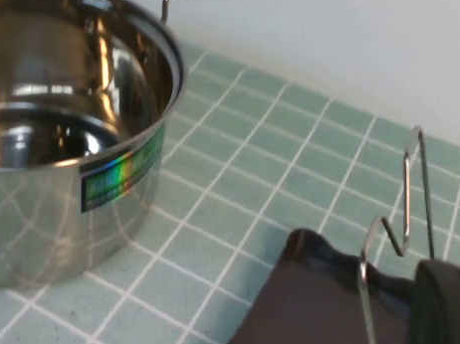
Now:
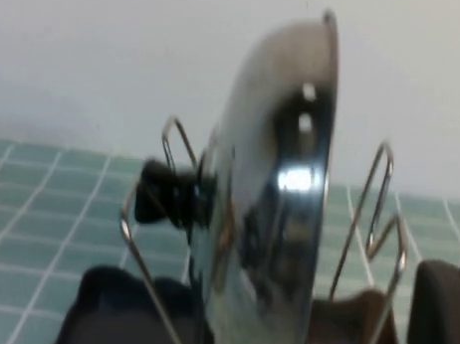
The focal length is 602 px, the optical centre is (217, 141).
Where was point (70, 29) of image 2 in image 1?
out of view
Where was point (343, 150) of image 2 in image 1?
out of view
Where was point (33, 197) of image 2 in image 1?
[255, 131]
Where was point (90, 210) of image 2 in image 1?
[302, 157]
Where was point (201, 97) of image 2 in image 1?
[439, 68]
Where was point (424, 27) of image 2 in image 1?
out of view
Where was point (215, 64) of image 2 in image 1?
out of view
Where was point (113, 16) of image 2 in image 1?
out of view
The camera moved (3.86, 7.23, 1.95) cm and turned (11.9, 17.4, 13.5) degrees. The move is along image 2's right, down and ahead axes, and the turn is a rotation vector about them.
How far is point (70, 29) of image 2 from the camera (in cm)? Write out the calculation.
Match in image 1: out of view, so can't triangulate
Depth by eye ~ 58.8 cm
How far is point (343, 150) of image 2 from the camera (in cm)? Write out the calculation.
Match in image 1: out of view, so can't triangulate
Depth by eye ~ 61.9 cm
